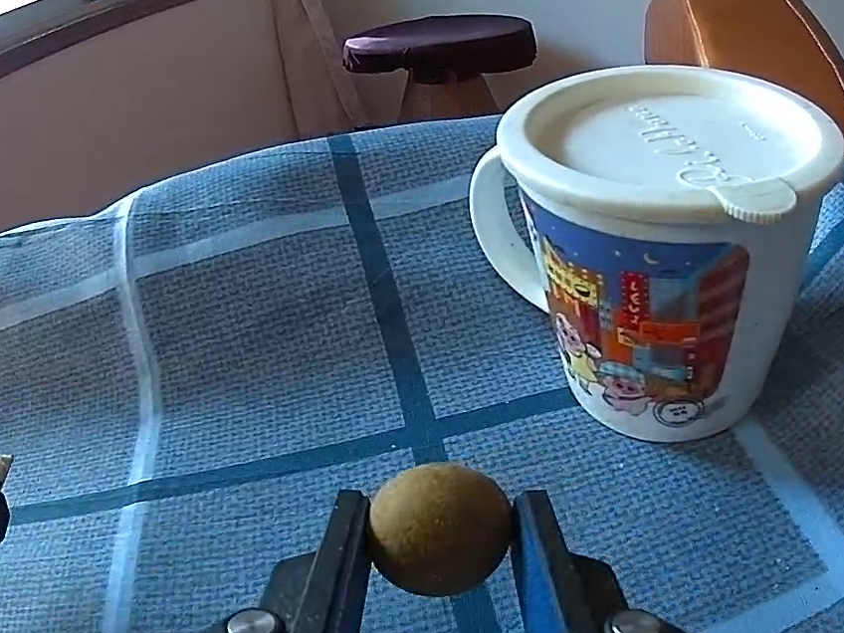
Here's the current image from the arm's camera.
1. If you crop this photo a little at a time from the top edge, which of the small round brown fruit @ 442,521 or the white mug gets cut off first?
The white mug
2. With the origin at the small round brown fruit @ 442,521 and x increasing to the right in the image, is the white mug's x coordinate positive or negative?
Positive
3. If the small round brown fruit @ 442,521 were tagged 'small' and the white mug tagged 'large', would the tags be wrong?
No
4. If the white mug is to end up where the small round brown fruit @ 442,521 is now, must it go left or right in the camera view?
Left
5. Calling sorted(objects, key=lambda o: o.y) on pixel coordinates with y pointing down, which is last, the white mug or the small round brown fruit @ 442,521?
The small round brown fruit
